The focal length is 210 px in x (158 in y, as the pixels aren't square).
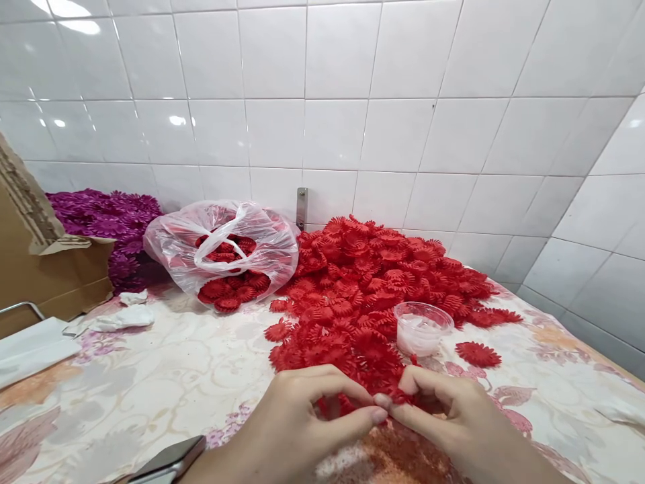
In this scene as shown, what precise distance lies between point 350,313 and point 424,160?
1.655 ft

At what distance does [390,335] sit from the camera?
304mm

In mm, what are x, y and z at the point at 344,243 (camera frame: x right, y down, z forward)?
(44, 5, 428)

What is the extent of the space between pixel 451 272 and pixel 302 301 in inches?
11.77

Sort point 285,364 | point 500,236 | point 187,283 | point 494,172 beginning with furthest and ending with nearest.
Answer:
point 500,236 → point 494,172 → point 187,283 → point 285,364

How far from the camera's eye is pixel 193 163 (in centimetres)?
59.7

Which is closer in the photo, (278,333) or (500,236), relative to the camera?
(278,333)

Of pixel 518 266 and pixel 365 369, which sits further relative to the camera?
pixel 518 266

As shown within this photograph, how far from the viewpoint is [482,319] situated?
0.354m

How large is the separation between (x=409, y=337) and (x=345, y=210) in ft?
1.454

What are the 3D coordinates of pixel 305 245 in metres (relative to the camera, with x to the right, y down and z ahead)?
(-0.039, 0.010, 0.484)

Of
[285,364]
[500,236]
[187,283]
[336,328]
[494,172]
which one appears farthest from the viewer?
[500,236]

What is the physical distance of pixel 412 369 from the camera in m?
0.187

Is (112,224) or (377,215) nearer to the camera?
(112,224)

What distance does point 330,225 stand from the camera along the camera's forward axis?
0.441m

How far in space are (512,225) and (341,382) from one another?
69.9 centimetres

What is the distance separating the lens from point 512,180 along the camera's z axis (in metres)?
0.546

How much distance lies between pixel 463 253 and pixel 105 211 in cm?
91.3

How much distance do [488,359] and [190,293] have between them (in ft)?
1.456

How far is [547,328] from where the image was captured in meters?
0.361

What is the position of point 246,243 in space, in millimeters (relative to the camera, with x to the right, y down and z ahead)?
(-175, 6, 486)

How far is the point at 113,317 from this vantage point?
0.315m

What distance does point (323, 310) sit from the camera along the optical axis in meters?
0.338
